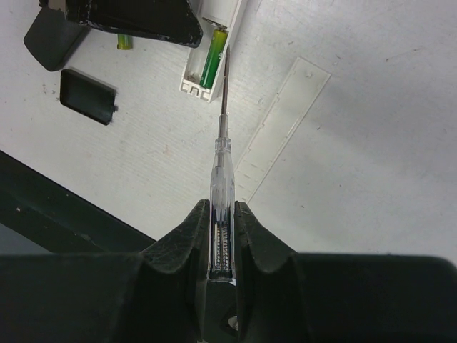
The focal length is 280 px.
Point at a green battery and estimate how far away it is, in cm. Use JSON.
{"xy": [219, 37], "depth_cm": 20.5}
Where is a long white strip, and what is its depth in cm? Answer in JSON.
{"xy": [305, 81], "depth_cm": 22.3}
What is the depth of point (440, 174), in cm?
22.8
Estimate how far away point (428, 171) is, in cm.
23.0
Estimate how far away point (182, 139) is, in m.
0.28
